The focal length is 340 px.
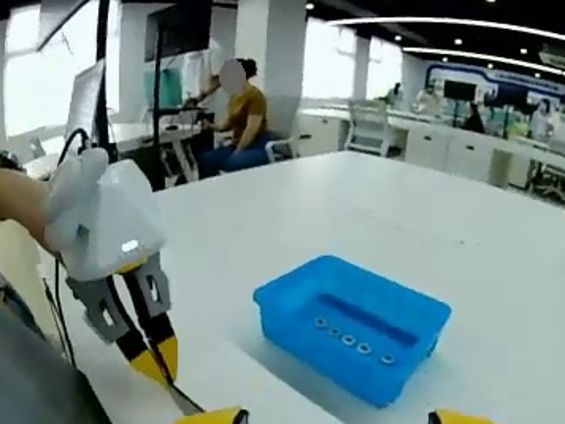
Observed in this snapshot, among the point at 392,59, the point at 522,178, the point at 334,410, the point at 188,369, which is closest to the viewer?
the point at 334,410

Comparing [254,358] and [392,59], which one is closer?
[254,358]

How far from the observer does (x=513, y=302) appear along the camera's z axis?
370mm

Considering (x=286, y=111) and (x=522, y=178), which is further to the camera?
(x=522, y=178)

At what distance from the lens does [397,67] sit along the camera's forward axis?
18.516ft

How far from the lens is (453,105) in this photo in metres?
4.769

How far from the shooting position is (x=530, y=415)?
0.200 meters

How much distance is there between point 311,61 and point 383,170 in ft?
15.571

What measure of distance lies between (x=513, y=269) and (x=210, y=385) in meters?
0.492

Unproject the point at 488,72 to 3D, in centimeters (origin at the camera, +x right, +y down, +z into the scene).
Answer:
(357.7, -269.7, 488.0)

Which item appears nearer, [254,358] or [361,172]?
[254,358]

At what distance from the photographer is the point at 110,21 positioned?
3.455 m

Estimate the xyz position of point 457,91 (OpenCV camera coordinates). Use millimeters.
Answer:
(2747, -2062, 4664)

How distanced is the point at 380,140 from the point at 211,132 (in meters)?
1.525

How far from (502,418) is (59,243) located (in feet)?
1.204

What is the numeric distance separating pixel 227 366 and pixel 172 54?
1.956 meters

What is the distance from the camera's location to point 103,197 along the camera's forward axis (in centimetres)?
17.5

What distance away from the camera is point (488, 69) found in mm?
4861

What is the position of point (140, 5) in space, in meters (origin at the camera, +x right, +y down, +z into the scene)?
(-2.029, -2.835, 3.644)

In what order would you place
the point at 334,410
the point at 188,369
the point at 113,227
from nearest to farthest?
the point at 113,227, the point at 334,410, the point at 188,369

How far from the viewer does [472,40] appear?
4.712 m

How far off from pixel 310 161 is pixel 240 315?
848mm

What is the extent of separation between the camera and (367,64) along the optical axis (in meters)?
5.670
